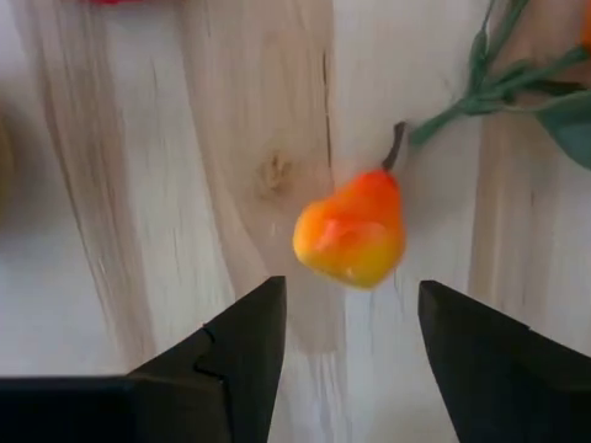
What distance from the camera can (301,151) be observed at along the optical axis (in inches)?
4.75

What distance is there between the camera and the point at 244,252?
0.13 m

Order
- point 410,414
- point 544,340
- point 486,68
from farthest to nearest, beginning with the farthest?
point 410,414, point 486,68, point 544,340

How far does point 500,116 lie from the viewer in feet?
0.38

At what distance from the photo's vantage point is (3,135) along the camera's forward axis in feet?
0.37

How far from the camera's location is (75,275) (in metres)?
0.14

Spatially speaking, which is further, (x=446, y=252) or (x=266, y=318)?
(x=446, y=252)

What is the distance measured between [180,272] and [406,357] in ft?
0.29

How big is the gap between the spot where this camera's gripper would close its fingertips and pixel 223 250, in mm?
48

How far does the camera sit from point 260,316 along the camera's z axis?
8.0cm

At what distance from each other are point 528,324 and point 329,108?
0.349 ft

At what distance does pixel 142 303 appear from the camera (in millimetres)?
141

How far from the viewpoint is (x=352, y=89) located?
11.4 cm

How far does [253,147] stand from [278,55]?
0.088 feet

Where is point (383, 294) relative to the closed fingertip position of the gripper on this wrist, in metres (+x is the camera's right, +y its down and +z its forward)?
(0.015, 0.005, 0.029)

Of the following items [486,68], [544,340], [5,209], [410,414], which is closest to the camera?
[544,340]

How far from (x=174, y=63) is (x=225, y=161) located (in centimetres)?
3.0

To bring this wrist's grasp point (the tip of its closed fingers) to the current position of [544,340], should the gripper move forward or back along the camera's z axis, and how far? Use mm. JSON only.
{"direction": "back", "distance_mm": 41}

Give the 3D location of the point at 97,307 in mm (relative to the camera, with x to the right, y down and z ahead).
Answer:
(-69, 30, 142)

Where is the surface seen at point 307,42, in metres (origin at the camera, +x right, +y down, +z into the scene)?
(0.003, -0.049, 0.110)

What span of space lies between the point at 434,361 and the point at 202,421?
63 millimetres

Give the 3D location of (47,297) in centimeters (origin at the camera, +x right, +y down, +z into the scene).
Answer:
(-8.6, 2.6, 14.1)

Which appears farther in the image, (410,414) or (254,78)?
(410,414)

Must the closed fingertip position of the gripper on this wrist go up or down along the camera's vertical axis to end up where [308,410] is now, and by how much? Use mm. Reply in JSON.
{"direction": "down", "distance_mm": 55}

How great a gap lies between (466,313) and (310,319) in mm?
70

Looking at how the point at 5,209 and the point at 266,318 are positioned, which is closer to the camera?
the point at 266,318

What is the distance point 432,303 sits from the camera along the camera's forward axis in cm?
9.3
